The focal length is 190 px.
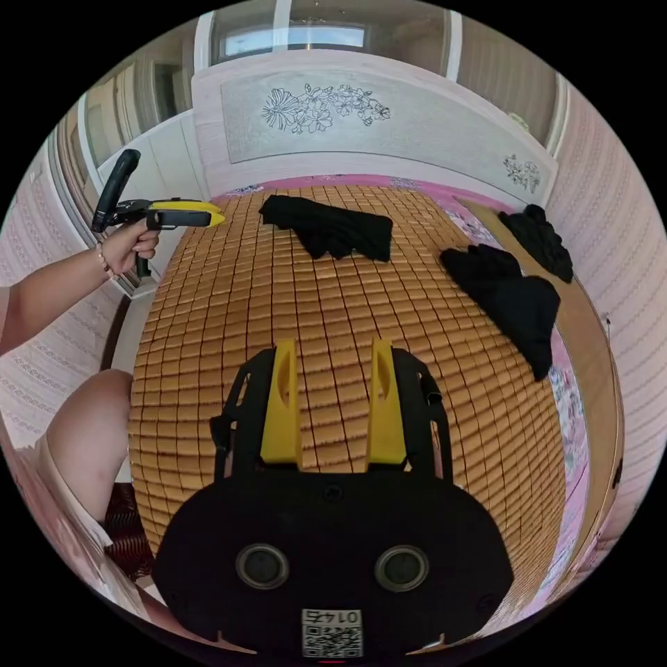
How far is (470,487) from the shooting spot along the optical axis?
0.231 m

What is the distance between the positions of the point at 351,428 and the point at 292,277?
32.0cm

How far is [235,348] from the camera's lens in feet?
1.073

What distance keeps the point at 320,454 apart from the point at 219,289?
392 mm

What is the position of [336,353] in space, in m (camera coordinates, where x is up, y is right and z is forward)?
(-0.022, 0.006, 0.332)

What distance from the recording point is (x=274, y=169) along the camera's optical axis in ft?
1.798

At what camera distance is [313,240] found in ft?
1.399

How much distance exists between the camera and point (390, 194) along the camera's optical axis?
2.016 ft

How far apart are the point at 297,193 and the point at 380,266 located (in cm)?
47.3

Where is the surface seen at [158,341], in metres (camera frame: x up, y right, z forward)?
(-0.002, -0.385, 0.324)

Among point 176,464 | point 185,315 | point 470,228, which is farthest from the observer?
point 470,228

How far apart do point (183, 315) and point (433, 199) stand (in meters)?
0.970

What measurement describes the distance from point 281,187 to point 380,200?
387 mm

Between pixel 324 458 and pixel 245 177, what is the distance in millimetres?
913

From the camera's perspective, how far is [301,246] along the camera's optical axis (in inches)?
17.70

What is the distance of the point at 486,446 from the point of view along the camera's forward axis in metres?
0.261

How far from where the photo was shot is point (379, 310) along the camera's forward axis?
373 mm

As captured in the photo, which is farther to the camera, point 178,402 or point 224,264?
point 224,264

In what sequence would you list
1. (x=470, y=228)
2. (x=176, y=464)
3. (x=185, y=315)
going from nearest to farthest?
(x=176, y=464), (x=185, y=315), (x=470, y=228)

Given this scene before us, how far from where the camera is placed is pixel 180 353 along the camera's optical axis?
0.318m

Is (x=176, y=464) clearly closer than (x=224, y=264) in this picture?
Yes

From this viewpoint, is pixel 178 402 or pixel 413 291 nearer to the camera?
pixel 178 402

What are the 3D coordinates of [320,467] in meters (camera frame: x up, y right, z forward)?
(-0.188, -0.019, 0.251)
